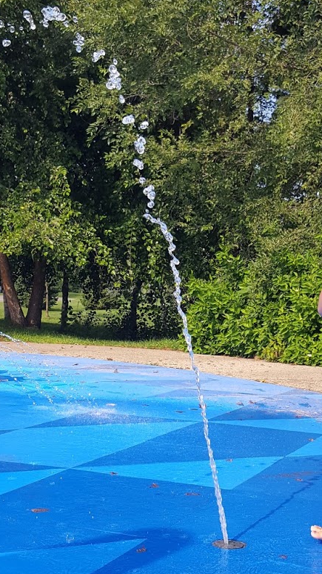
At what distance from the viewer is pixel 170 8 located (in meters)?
13.4

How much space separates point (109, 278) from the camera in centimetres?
1793

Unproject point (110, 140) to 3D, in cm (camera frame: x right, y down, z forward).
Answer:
(-88, -256, 1451)

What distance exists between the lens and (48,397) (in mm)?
7935

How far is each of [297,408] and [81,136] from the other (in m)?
10.9

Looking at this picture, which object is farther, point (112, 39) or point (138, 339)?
point (138, 339)

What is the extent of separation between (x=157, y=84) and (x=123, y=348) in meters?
4.60

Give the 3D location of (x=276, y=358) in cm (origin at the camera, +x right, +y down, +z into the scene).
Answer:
(161, 100, 1146)

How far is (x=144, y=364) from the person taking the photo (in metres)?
10.8

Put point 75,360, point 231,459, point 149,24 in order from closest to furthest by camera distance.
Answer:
1. point 231,459
2. point 75,360
3. point 149,24

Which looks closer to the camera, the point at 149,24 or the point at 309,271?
the point at 309,271

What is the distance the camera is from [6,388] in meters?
8.48

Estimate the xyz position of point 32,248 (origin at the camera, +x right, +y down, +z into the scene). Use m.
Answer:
(-2.37, -0.70, 15.30)

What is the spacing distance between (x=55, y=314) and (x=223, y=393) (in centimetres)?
2383

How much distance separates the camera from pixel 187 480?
4867mm

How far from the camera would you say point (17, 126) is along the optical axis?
1596 centimetres

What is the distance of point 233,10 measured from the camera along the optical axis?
1521 cm

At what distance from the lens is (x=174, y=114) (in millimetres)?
15284

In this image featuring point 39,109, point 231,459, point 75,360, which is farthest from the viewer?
point 39,109

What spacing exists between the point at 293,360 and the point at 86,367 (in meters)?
2.84

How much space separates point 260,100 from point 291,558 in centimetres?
1293

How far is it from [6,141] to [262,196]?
188 inches

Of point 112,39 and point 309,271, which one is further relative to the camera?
point 112,39
